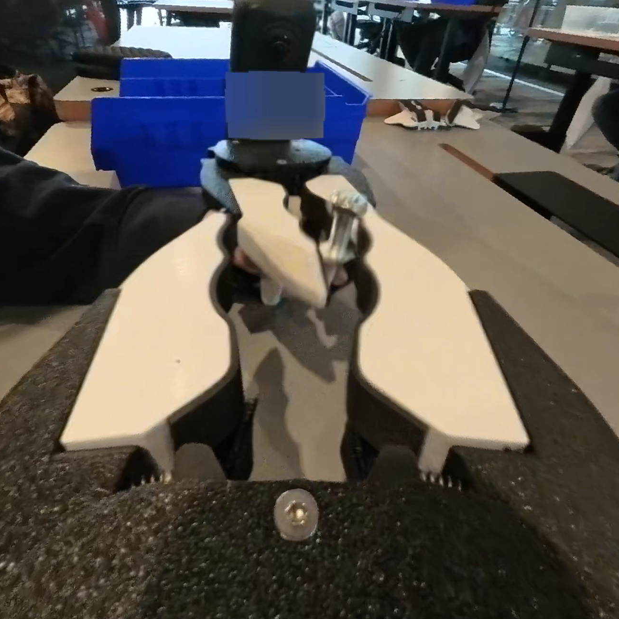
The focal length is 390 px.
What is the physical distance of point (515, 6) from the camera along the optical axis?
424.7 cm

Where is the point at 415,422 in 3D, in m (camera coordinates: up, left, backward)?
(-0.017, -0.017, -0.068)

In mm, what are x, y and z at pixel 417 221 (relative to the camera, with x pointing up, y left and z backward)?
(97, -111, -397)

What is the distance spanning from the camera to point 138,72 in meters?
0.474

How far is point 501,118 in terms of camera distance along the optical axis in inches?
124.89

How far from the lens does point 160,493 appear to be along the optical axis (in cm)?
5.4

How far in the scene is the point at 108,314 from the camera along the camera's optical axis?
0.084 meters

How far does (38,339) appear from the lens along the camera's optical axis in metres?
0.249

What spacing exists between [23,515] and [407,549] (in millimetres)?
50

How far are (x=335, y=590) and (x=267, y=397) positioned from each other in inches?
7.45

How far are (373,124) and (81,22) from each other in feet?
3.695

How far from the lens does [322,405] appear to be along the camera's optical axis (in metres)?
0.234

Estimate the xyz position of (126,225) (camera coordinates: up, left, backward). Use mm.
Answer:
(58, 122, -245)

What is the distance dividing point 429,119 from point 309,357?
544mm

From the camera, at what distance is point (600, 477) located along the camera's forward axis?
0.204ft

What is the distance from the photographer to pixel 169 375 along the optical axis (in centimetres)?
7.3
